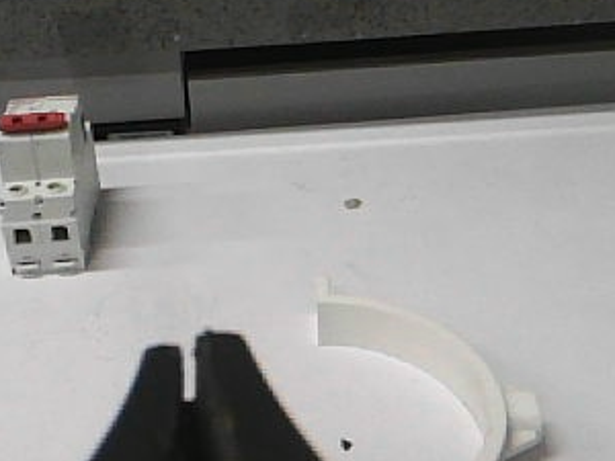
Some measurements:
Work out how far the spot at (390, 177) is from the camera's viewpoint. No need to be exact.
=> 54 cm
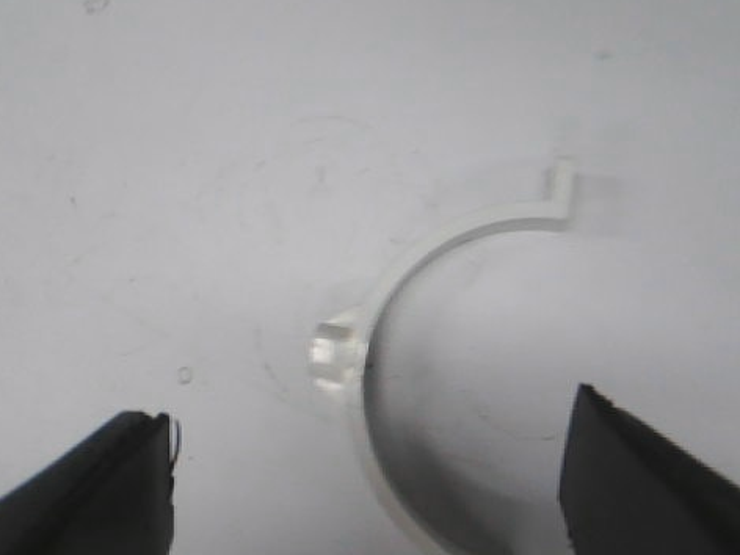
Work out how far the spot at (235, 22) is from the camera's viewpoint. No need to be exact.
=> 28 cm
